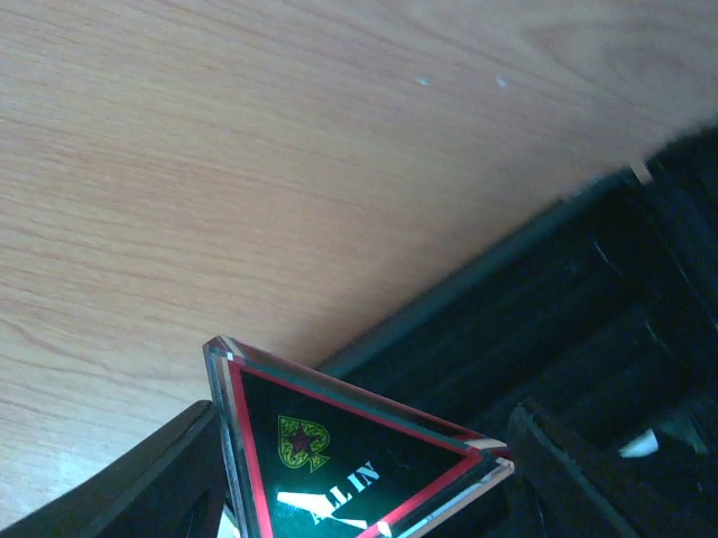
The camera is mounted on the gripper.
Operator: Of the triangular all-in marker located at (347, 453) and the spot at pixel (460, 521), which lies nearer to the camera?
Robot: The triangular all-in marker located at (347, 453) is nearer.
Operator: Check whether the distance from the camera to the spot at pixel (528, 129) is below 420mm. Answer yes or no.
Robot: yes
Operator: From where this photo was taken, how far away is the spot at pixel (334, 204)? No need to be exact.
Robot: Maybe 196mm.
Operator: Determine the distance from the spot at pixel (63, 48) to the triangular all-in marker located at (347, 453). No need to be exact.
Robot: I'd say 207mm.
